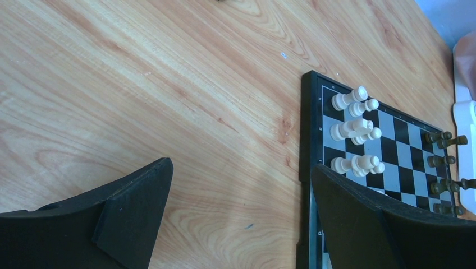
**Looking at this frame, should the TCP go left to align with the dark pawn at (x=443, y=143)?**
No

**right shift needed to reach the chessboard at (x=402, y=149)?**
Yes

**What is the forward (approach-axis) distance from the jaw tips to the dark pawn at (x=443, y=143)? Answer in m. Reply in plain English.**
Along where the gripper points, the separation between its tips and the dark pawn at (x=443, y=143) is 0.137 meters.

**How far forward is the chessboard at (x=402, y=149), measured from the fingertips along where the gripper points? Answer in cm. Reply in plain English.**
The approach-axis offset between the TCP and the chessboard at (x=402, y=149) is 10.2 centimeters.

